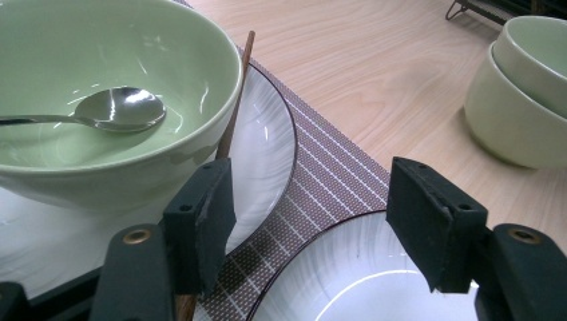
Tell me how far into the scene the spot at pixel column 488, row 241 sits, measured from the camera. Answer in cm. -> 7 centimeters
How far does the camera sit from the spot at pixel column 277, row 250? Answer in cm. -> 16 centimeters
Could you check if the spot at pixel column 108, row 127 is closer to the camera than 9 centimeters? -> no
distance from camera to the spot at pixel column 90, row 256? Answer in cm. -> 14 centimeters
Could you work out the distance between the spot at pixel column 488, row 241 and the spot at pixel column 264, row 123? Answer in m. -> 0.15 meters
